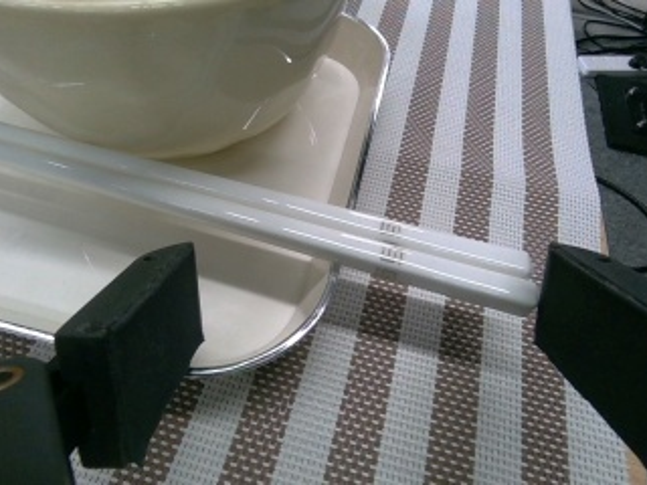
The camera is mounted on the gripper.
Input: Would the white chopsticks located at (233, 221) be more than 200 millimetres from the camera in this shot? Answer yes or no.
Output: no
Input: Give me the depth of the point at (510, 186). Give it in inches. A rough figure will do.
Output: around 6 inches
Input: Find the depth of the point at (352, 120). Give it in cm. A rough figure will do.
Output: around 16 centimetres
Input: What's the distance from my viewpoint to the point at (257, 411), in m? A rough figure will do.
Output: around 0.11 metres
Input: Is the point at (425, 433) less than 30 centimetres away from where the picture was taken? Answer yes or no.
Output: yes
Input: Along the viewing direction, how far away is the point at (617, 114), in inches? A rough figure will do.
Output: around 44 inches
